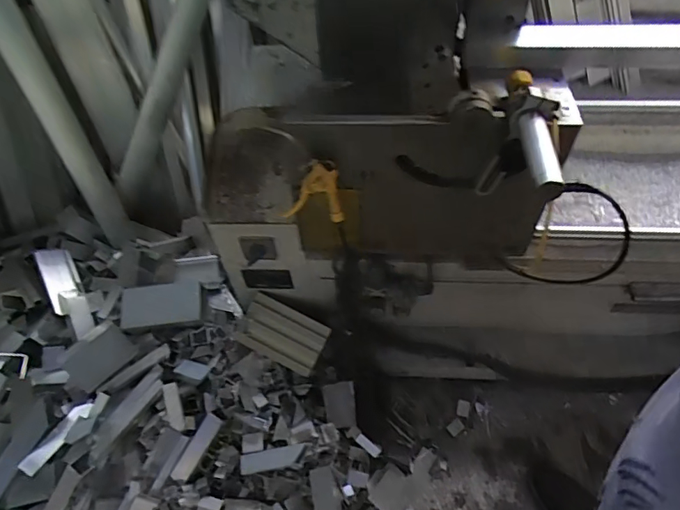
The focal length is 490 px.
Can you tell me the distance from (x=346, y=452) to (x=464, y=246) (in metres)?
0.593

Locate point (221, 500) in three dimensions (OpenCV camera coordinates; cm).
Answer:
(-27.3, 56.4, 111.9)

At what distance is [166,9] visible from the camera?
4.885ft

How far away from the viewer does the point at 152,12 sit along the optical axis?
1511 mm

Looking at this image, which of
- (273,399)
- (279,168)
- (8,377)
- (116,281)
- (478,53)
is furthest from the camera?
(116,281)

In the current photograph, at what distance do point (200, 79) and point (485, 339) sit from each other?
46.90 inches

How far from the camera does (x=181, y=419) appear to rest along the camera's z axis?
1164mm

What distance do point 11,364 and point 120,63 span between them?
0.969 meters

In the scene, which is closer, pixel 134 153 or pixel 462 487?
pixel 462 487

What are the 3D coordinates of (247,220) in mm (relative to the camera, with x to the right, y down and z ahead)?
(-187, -70, 987)

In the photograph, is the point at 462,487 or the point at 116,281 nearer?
the point at 462,487

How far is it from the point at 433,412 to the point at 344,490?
0.311 meters

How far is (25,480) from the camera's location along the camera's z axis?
1.162 metres

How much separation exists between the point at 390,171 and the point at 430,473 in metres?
0.816

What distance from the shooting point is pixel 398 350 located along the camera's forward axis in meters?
1.273

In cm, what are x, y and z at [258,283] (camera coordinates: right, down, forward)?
(-20.6, 7.1, 122.8)

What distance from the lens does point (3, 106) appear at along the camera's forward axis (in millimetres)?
1460

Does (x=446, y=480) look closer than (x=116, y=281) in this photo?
Yes

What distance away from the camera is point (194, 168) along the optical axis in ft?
5.933

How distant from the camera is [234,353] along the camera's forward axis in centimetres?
124.1

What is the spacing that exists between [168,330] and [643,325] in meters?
1.209

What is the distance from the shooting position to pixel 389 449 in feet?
4.035

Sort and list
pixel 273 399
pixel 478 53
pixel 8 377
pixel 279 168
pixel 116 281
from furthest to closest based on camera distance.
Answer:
pixel 116 281 > pixel 8 377 > pixel 273 399 > pixel 279 168 > pixel 478 53
